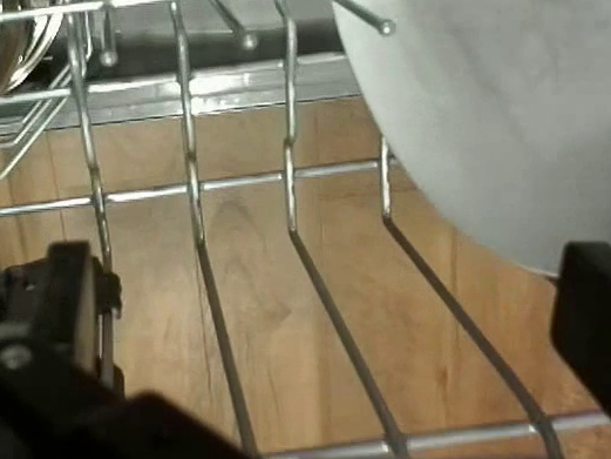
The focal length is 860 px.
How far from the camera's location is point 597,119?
0.23m

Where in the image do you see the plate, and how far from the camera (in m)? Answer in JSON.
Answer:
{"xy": [584, 1], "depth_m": 0.229}

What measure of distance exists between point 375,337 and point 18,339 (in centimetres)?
102.1

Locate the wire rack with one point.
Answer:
(181, 60)

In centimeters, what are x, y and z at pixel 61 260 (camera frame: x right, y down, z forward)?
(-4.2, 0.5, 14.5)

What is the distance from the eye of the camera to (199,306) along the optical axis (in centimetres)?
104.6

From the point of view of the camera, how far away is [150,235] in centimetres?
99.5

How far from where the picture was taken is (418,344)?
1.14 meters

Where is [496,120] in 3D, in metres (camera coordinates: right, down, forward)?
(0.056, -0.033, 0.271)

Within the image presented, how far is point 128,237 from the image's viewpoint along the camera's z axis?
0.99 m

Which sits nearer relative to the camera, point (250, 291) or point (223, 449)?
point (223, 449)

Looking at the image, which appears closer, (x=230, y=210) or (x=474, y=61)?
(x=474, y=61)

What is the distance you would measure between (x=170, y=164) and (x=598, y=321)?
0.75 m

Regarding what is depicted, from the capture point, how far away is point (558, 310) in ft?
0.56

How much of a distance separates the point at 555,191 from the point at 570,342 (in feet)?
0.31

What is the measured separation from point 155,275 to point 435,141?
757mm

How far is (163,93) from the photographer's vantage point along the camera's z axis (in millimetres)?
738

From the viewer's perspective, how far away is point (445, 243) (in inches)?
42.34
